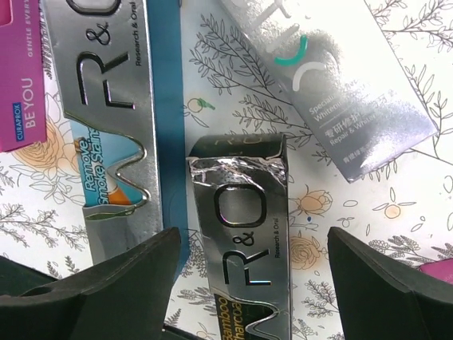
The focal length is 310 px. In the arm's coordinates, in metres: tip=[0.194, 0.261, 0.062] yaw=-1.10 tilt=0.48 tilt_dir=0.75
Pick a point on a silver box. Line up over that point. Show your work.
Silver box: pixel (343, 88)
Going straight down, the gripper lands at: (255, 226)
Error right in the picture ≈ 0.037 m
Error up in the picture ≈ 0.066 m
Picture right, in the arm's axes = (cos(yaw), sin(yaw)) = (cos(-1.10), sin(-1.10)) = (0.454, -0.891)
Picture up, in the arm's axes = (-sin(yaw), cos(yaw)) = (0.891, 0.454)
Move = error right × picture right + error up × picture up = 0.037 × (0.454, -0.891) + 0.066 × (0.891, 0.454) = (0.076, -0.003) m
Goal = tip + move = (0.194, 0.261) + (0.076, -0.003) = (0.270, 0.258) m
Distance to move = √(0.076² + (-0.003)²) = 0.076 m
Lined up already (within 0.02 m)? 0.076 ≥ 0.02, so no
